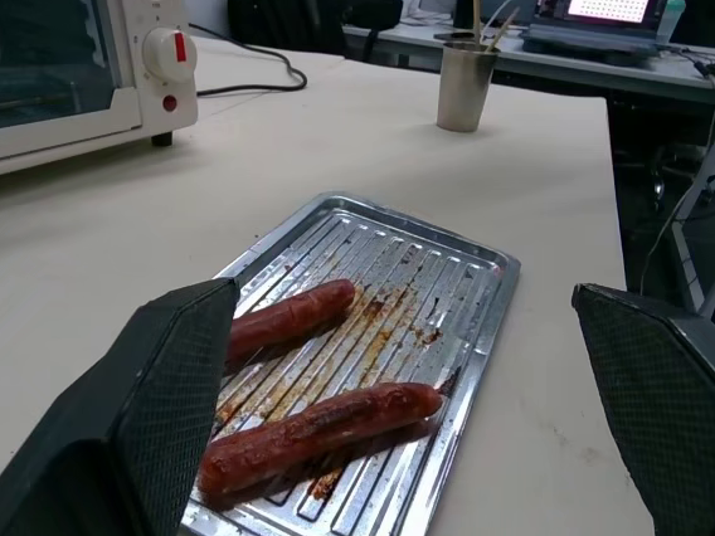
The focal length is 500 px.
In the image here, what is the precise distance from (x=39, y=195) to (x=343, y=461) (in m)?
0.292

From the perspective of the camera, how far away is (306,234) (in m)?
0.314

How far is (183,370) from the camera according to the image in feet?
0.242

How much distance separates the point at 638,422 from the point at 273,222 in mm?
269

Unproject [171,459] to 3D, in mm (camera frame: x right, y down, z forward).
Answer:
(-26, 27, 70)

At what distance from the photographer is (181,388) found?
73mm

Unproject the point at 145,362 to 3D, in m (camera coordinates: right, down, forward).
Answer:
(-0.028, 0.012, 0.065)

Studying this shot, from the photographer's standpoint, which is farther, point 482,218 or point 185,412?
point 482,218

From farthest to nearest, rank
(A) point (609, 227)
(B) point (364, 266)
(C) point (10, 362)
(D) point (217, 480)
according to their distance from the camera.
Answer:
(A) point (609, 227) > (B) point (364, 266) > (C) point (10, 362) > (D) point (217, 480)

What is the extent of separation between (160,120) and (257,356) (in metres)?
0.257

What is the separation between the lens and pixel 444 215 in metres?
0.348

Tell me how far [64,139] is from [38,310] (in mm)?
145

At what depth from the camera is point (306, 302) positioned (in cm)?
23.6

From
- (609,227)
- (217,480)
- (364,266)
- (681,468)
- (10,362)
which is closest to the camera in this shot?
(681,468)

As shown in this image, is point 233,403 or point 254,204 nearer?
point 233,403

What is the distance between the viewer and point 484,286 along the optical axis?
0.917 feet

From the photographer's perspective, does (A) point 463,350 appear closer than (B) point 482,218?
Yes

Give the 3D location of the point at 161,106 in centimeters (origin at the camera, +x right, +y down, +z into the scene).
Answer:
(-15.4, -12.7, 39.0)

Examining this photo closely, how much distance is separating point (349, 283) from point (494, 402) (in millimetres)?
92

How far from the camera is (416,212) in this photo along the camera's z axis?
1.145 feet

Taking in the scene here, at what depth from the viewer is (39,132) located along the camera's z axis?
31.8 cm

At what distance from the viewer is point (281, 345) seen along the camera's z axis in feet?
0.758

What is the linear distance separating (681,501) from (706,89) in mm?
1430
